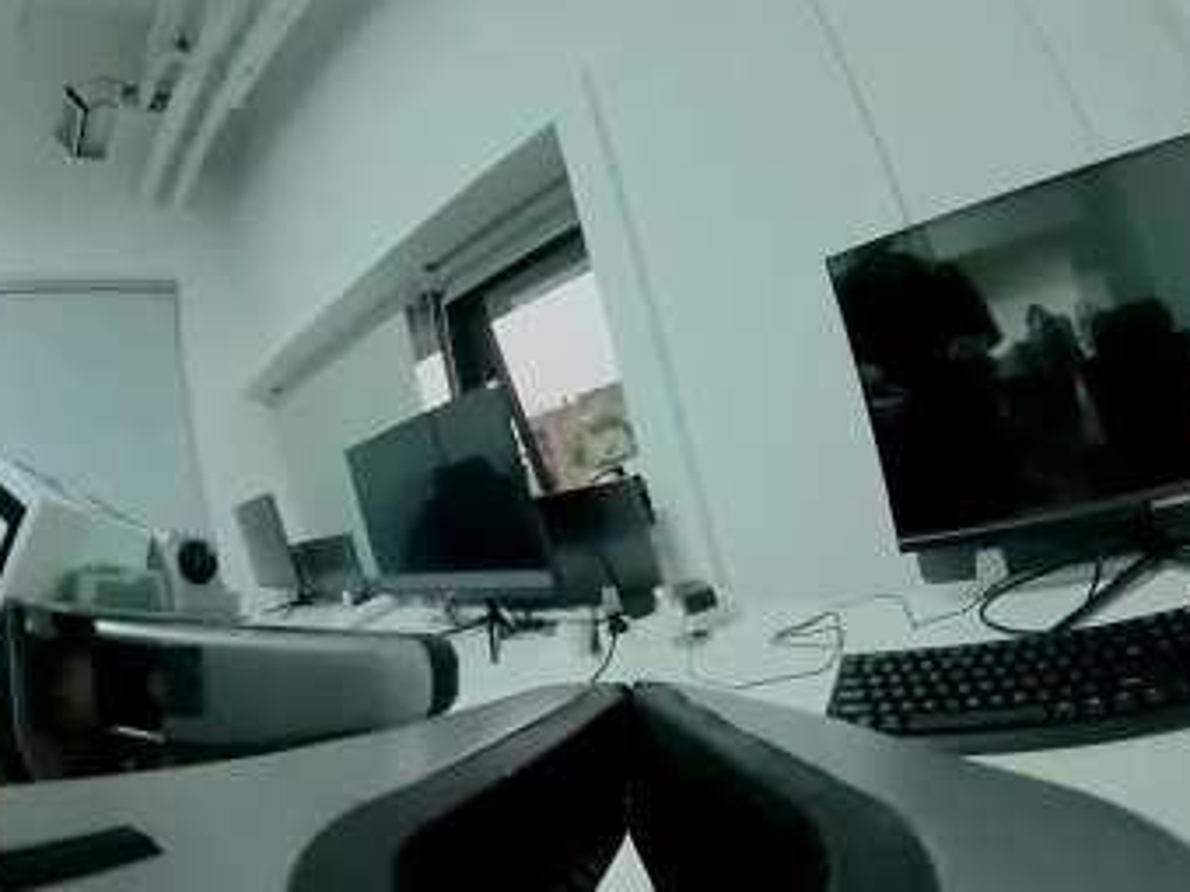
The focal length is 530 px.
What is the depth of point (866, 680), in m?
0.47
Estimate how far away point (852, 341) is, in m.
0.60
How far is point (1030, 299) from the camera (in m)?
0.48
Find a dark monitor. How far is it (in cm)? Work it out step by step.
Location: (449, 508)
Endpoints: (420, 417), (472, 595)
Size in the image = √((472 - 420)² + (595 - 417)²) = 185 px
Real size ≈ 35.9 cm
Depth = focal length · real size / size in the image = 530 · 35.9 / 185 = 102.8 cm
